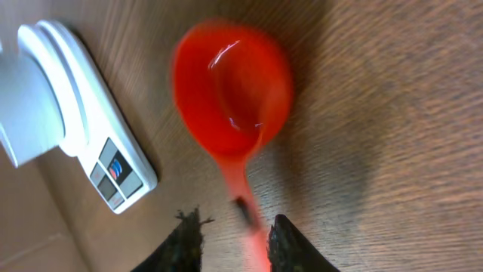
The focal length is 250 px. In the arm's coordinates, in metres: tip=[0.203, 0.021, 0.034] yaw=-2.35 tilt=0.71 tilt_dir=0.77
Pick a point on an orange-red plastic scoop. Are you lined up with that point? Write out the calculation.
Orange-red plastic scoop: at (234, 89)
Going straight down, the gripper lands at: (297, 176)
Error right in the picture ≈ -0.036 m
Error up in the picture ≈ 0.041 m
Picture right, in the arm's axes = (cos(yaw), sin(yaw)) = (cos(-2.35), sin(-2.35)) = (-0.703, -0.711)
Picture up, in the arm's axes = (-sin(yaw), cos(yaw)) = (0.711, -0.703)
Move = error right * picture right + error up * picture up = -0.036 * (-0.703, -0.711) + 0.041 * (0.711, -0.703) = (0.054, -0.003) m
New position = tip + move = (0.203, 0.021) + (0.054, -0.003) = (0.257, 0.018) m
Distance to move = sqrt(0.054^2 + (-0.003)^2) = 0.054 m
Lined up (within 0.02 m)? 0.054 >= 0.02, so no
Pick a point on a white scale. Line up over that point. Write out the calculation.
White scale: at (59, 110)
Going straight down, the gripper lands at: (297, 176)
Error right in the picture ≈ -0.240 m
Error up in the picture ≈ -0.006 m (measured in the arm's xy plane; from this camera angle, the point appears above the landing spot)
Picture right, in the arm's axes = (cos(yaw), sin(yaw)) = (cos(-2.35), sin(-2.35)) = (-0.703, -0.711)
Picture up, in the arm's axes = (-sin(yaw), cos(yaw)) = (0.711, -0.703)
Move = error right * picture right + error up * picture up = -0.240 * (-0.703, -0.711) + (-0.006) * (0.711, -0.703) = (0.164, 0.175) m
New position = tip + move = (0.203, 0.021) + (0.164, 0.175) = (0.367, 0.196) m
Distance to move = sqrt(0.164^2 + 0.175^2) = 0.240 m
Lined up to begin with (within 0.02 m)? 0.240 >= 0.02, so no
